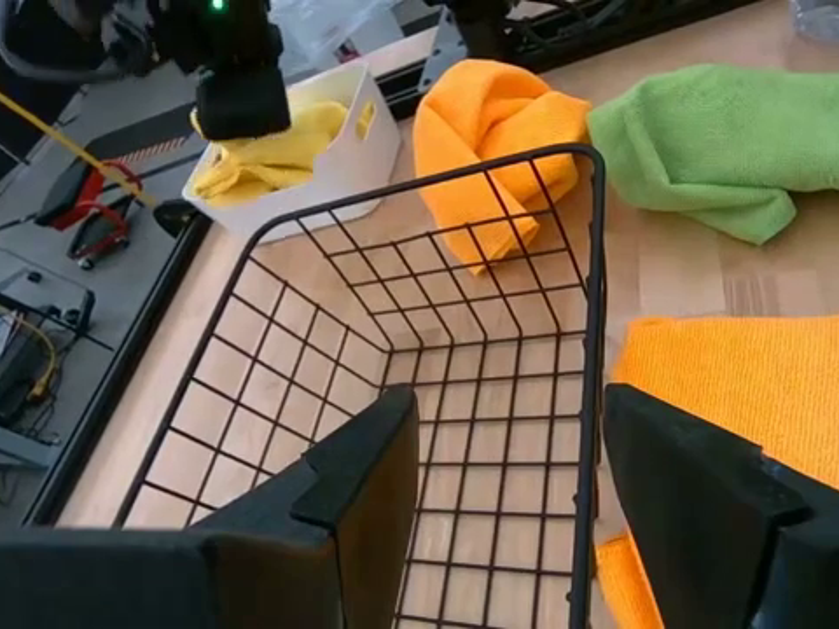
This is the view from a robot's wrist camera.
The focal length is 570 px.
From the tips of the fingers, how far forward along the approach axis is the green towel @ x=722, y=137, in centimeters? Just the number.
24.2
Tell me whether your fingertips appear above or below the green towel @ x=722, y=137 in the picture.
below
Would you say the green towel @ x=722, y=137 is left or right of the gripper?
right
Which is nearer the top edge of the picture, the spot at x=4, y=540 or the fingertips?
the fingertips
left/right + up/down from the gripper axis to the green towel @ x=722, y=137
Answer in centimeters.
right 14.1 / up 4.4
